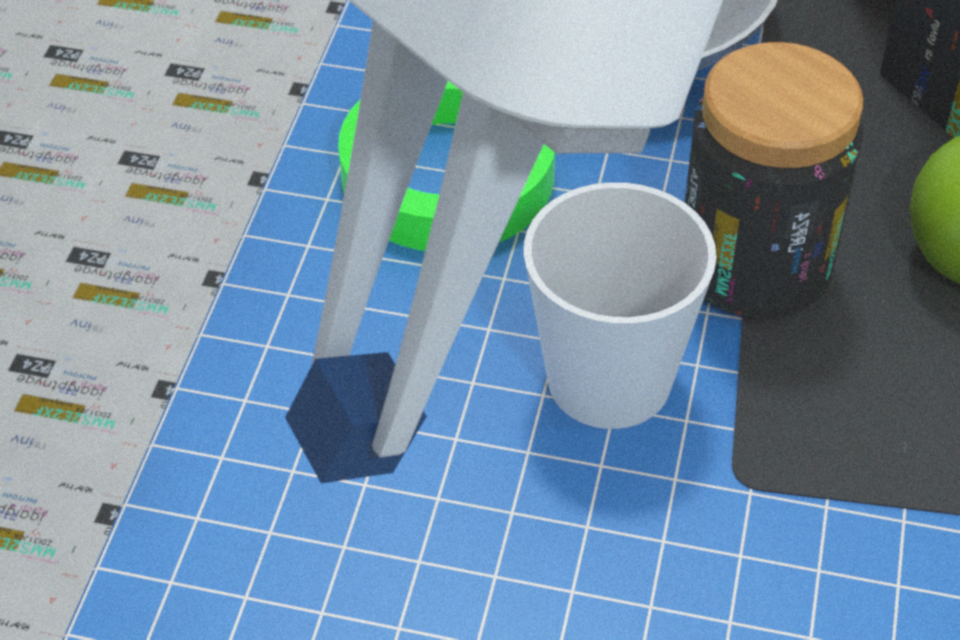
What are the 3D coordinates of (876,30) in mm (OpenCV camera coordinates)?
(216, -158, 928)

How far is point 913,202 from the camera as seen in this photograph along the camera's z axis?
2.591ft

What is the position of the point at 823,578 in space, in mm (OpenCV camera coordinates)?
(142, 107, 704)

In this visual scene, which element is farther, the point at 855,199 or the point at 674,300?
the point at 855,199

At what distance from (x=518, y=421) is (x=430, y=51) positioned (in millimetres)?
442

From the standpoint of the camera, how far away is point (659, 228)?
0.739 metres

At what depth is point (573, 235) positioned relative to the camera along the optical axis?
743 mm

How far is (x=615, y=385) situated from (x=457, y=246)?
370 millimetres

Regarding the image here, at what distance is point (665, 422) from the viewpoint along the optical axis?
757 millimetres

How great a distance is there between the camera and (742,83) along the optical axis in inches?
28.84

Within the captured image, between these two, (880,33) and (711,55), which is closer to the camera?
(711,55)

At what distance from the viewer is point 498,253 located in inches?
32.47

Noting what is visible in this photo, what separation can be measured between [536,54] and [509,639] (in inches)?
16.29

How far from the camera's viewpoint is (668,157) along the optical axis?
0.867m

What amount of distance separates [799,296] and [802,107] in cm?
9.9

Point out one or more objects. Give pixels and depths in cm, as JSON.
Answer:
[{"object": "jar", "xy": [774, 174], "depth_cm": 72.1}, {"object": "block", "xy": [344, 416], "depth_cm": 39.0}]

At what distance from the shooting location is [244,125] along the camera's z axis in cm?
207.2
